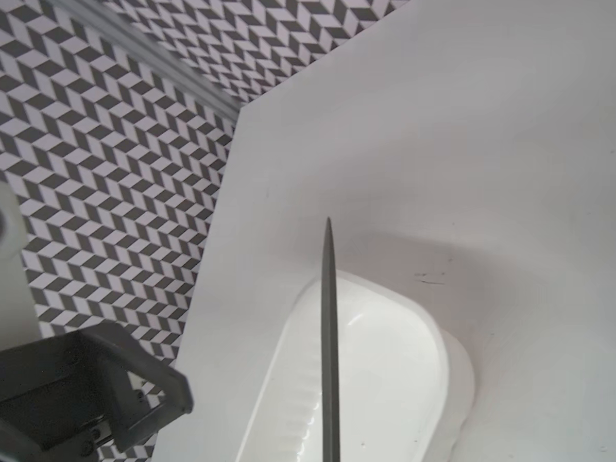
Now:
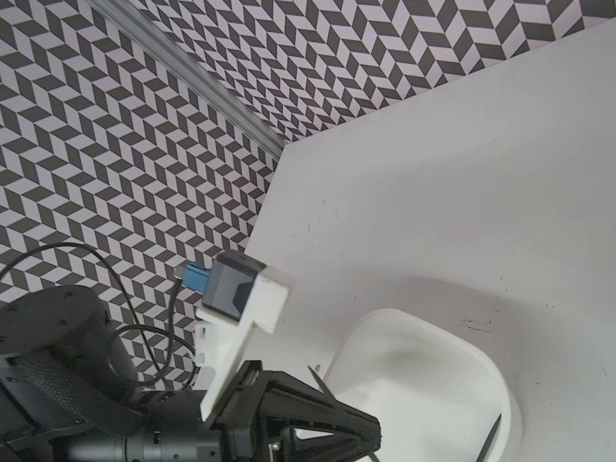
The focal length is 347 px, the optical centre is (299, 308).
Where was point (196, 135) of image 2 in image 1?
[143, 107]
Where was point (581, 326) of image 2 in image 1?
[535, 267]
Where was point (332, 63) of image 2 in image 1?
[270, 5]
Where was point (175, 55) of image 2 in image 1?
[105, 18]
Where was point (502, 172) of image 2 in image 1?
[451, 104]
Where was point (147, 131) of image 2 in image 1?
[87, 108]
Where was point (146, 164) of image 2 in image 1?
[91, 144]
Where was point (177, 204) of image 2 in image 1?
[132, 185]
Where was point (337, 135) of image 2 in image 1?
[290, 89]
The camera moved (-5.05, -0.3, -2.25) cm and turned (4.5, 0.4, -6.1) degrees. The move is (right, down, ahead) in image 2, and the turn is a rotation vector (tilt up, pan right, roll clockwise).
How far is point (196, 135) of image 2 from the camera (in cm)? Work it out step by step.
Same point in image 1: (143, 107)
Lens distortion: small, but non-square pixels can throw off triangulation
Depth by eye ≈ 65.7 cm
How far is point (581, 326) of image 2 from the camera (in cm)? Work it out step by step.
Same point in image 1: (535, 267)
Lens distortion: small
Corrected for the turn = (535, 267) rotated by (-4.5, -0.4, 6.1) degrees = (532, 319)
Shift in x = 532 - 581 = -49 px
Pixels from centre = 532 - 299 = 233 px
Depth = (focal length · move right - pixels from centre · move ahead) / shift = (347 · (-5.05) - 233 · (-2.25)) / (-49) = (-1752.35 - (-524.25)) / (-49) = -1228.1 / (-49) = 25.1 cm
